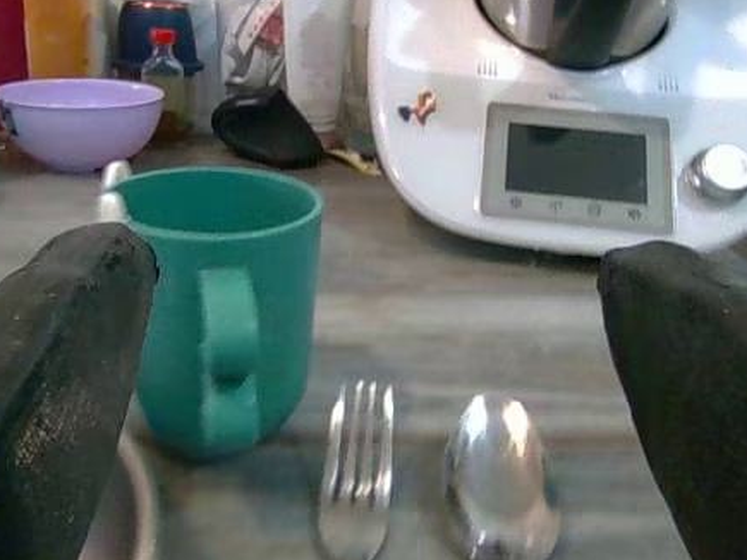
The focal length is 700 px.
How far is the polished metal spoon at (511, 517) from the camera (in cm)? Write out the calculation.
Actual size: about 3.4 cm
Edges: (454, 530), (553, 508)
Apparent size = sqrt((553 - 454)^2 + (530 - 508)^2) = 101 px
Depth = focal length * actual size / apparent size = 700 * 3.4 / 101 = 23.6 cm
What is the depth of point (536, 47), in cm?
49.8
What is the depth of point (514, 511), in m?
0.22
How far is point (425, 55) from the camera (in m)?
0.50
